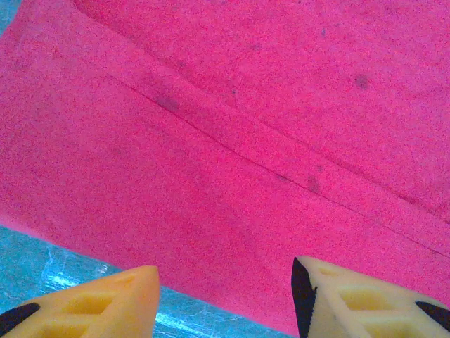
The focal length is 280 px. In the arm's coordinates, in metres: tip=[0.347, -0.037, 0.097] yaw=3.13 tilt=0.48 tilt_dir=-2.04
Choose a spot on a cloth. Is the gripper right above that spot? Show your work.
Cloth: at (246, 106)
Where the gripper would land: (197, 221)
Gap right in the picture ≈ 0.033 m
Gap up in the picture ≈ 0.072 m
Picture right, in the arm's axes = (cos(yaw), sin(yaw)) = (cos(3.13), sin(3.13)) = (-1.000, 0.012)
Picture up, in the arm's axes = (-sin(yaw), cos(yaw)) = (-0.012, -1.000)
Move = gap right × picture right + gap up × picture up = 0.033 × (-1.000, 0.012) + 0.072 × (-0.012, -1.000) = (-0.034, -0.072) m
Goal = tip + move = (0.347, -0.037) + (-0.034, -0.072) = (0.313, -0.109) m
Distance to move = √((-0.034)² + (-0.072)²) = 0.080 m
Lined up (within 0.02 m)? 0.080 ≥ 0.02, so no
